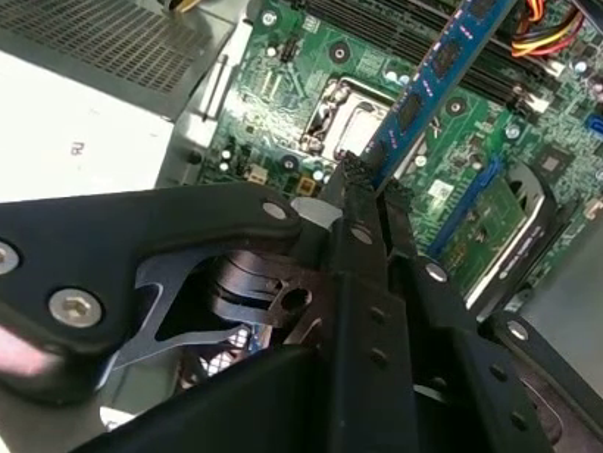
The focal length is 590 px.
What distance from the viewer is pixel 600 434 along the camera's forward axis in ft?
0.31

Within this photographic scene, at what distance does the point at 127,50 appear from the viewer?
0.786 ft

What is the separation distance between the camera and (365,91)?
1.096 feet

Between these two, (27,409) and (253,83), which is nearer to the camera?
(27,409)

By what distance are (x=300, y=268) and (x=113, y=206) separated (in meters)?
0.04

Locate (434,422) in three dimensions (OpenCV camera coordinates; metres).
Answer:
(0.020, 0.029, 0.086)

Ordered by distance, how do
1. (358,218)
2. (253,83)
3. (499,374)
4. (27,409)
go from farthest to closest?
(253,83), (358,218), (499,374), (27,409)

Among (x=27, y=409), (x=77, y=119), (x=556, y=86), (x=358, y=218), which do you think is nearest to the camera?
(x=27, y=409)

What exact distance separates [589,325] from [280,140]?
0.22 m

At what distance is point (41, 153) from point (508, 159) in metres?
0.26

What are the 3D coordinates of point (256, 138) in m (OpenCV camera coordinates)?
(-0.027, -0.053, 0.357)

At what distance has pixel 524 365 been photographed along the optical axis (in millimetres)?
107

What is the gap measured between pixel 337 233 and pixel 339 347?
0.04m

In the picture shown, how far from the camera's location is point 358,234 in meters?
0.12

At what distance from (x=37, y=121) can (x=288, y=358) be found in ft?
0.52

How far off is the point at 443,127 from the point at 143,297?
28.2 cm

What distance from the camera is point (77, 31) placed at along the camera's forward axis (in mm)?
235

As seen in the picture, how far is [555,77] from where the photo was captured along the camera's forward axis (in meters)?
0.30

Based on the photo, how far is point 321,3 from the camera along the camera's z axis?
0.31 m

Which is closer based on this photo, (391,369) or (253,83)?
(391,369)

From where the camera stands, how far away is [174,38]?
0.28 metres

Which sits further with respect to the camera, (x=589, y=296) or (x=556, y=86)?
(x=589, y=296)

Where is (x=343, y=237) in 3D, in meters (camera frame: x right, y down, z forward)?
(0.009, 0.002, 0.122)
